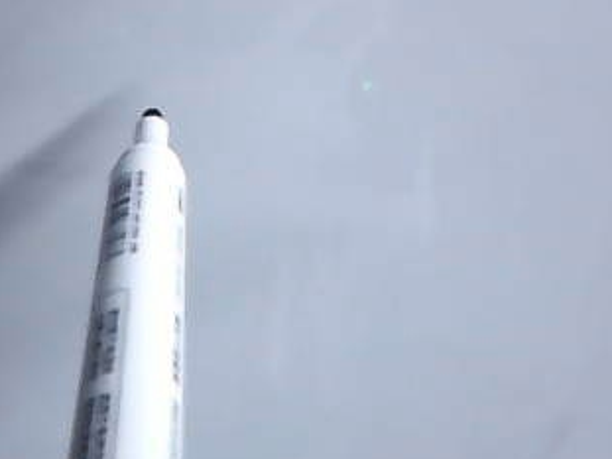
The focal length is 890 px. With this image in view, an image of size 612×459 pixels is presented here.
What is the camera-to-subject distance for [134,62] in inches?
8.69

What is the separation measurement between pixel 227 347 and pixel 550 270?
9.6 cm

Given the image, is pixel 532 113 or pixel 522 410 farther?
pixel 522 410

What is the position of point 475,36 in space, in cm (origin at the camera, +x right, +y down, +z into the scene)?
(3.9, -4.5, 21.4)

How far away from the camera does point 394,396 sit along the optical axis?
0.29 m

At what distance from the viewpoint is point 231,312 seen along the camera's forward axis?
26.9cm

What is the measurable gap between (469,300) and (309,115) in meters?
0.07

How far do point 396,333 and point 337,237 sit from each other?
0.129 ft

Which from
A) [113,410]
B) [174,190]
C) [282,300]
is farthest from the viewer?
[282,300]

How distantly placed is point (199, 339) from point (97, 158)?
0.07m

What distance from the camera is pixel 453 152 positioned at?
23.3cm

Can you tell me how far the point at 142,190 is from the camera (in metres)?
0.15

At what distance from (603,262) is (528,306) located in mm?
23

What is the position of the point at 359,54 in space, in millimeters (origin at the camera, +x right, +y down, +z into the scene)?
(13, -42, 217)

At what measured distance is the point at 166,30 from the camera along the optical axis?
0.707 feet

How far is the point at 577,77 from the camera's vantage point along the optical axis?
0.22 m

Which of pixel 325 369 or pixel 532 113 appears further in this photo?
pixel 325 369

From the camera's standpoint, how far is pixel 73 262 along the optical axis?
25.8cm

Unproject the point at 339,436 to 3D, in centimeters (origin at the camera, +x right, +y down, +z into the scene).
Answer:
(1.1, 6.8, 29.9)

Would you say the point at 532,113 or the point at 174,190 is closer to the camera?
the point at 174,190

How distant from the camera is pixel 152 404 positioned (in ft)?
0.39

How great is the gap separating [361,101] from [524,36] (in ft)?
0.13

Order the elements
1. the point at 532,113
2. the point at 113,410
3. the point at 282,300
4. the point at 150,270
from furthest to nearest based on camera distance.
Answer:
the point at 282,300, the point at 532,113, the point at 150,270, the point at 113,410
